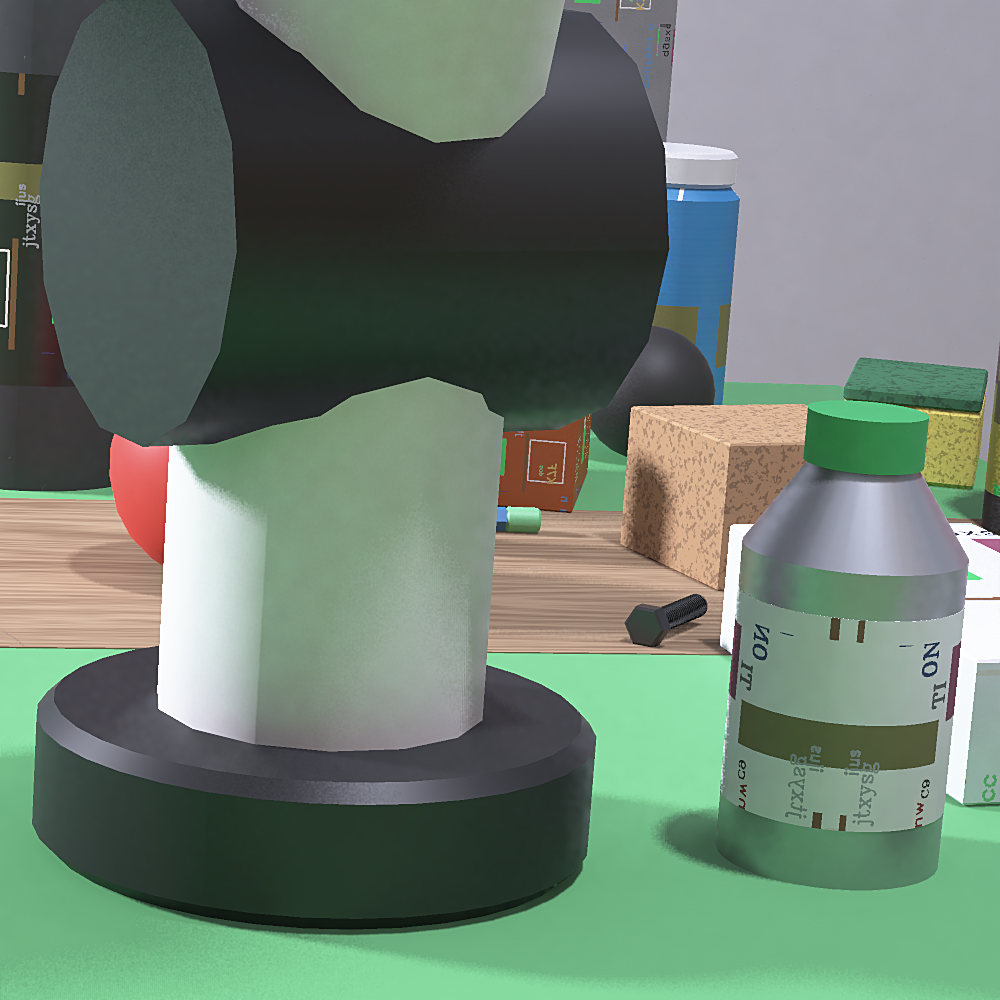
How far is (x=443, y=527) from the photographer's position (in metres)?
0.72

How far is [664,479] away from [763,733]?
1.135 feet

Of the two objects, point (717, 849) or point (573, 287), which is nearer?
point (573, 287)

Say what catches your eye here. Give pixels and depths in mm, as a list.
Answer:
- bolt (663, 619): 982 mm

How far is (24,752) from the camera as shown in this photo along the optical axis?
82.4cm

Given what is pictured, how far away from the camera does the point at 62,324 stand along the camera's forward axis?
2.433ft

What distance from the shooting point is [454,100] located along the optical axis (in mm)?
687

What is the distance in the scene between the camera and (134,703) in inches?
29.50

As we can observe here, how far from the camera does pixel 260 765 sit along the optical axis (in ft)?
2.31

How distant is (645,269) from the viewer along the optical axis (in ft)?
2.37

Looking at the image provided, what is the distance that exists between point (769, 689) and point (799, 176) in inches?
151.24

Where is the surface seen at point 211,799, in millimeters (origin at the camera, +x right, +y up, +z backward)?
(-65, -68, -696)

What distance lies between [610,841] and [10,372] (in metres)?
0.44

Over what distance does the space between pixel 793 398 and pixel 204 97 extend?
2.775ft

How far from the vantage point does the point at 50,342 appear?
1.14m

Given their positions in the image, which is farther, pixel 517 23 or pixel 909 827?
pixel 909 827

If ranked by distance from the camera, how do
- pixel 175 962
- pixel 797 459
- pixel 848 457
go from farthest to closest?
pixel 797 459 → pixel 848 457 → pixel 175 962

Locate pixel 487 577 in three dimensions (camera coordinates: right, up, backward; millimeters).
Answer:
(-3, -19, -746)
